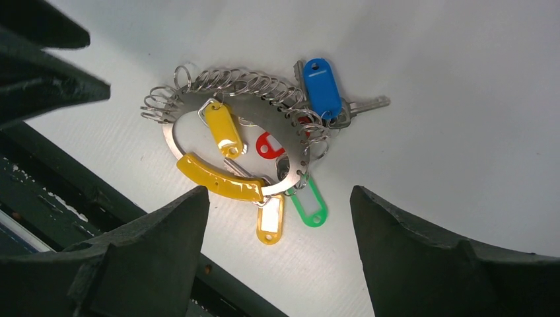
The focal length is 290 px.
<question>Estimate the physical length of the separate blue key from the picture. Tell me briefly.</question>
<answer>Probably 49 millimetres.</answer>
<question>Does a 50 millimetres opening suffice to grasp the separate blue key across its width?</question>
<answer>yes</answer>
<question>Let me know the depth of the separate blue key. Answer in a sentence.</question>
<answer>It's 218 millimetres away.</answer>
